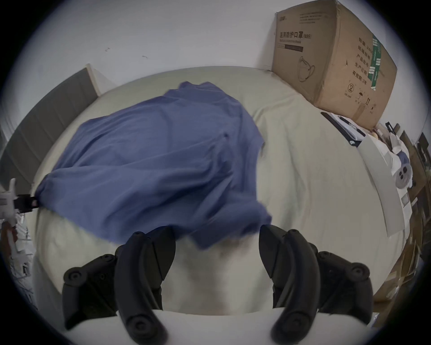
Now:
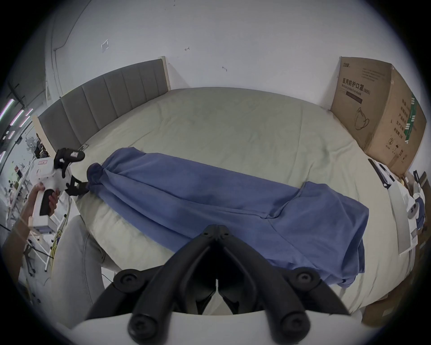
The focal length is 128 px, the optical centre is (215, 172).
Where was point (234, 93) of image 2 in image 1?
[151, 80]
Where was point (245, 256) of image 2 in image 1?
on the gripper
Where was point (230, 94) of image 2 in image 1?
[146, 83]
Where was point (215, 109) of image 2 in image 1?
[118, 107]
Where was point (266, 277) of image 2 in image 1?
on the gripper
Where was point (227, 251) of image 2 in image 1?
on the gripper
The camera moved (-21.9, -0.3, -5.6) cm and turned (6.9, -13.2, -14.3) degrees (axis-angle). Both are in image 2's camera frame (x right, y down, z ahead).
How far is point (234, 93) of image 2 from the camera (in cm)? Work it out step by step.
Same point in image 1: (151, 80)
Lens distortion: too large to triangulate
Depth ≈ 73.5 cm
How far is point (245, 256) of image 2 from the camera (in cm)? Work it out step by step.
Same point in image 1: it moves with the camera, so can't triangulate
Depth ≈ 6.2 cm
